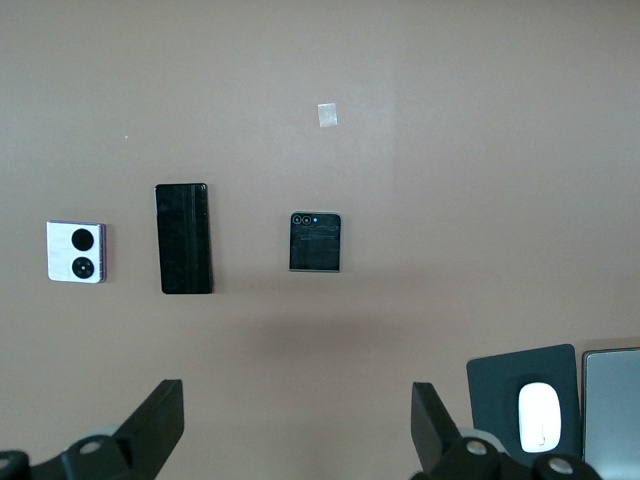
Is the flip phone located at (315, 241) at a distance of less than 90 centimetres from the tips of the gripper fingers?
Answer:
yes
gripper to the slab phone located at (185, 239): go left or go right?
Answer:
left
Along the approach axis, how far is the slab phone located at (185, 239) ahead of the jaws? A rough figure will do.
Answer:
about 39 centimetres
